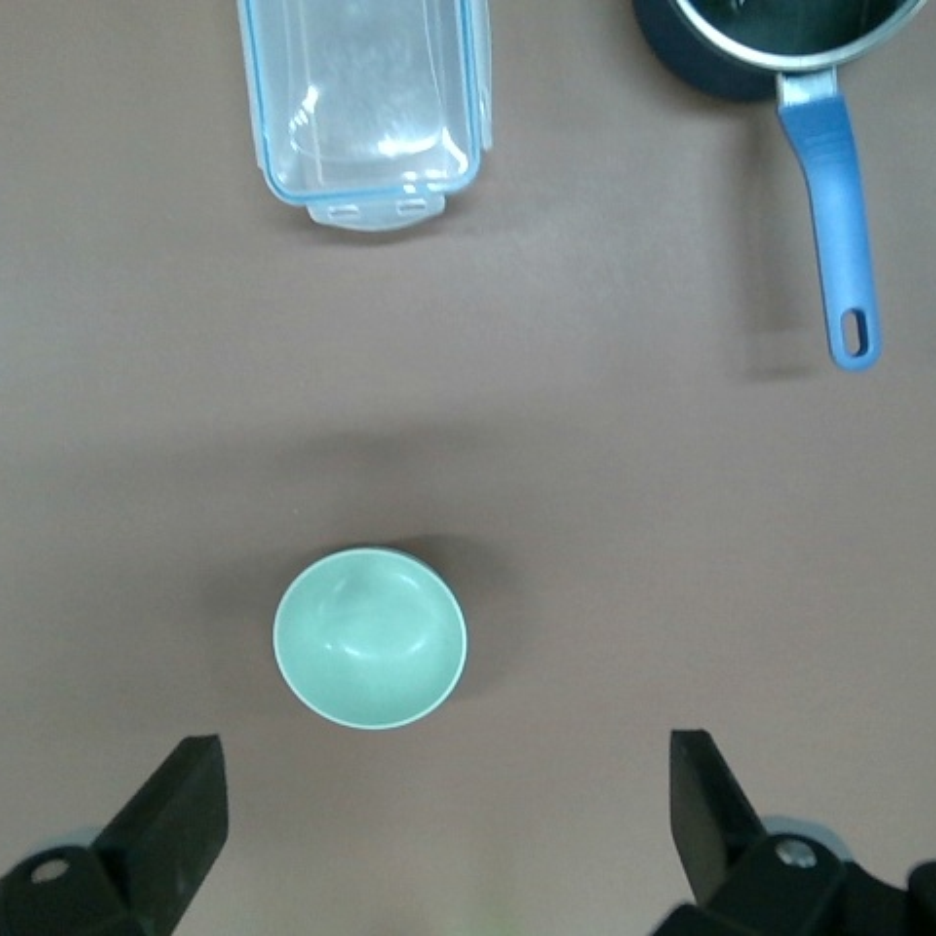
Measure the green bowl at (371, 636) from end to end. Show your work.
Actual span: about 13.7 cm
Edges: (273, 639), (467, 639)
Apparent span = 467 - 273 = 194 px
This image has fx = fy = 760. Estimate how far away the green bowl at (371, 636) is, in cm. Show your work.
Depth = focal length * actual span / apparent span = 760 * 13.7 / 194 = 53.7 cm
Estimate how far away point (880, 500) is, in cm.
55.6
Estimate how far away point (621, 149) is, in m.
0.51
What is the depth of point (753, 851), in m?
0.11
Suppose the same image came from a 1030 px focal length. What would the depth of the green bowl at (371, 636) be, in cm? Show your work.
Depth = focal length * actual span / apparent span = 1030 * 13.7 / 194 = 72.7 cm
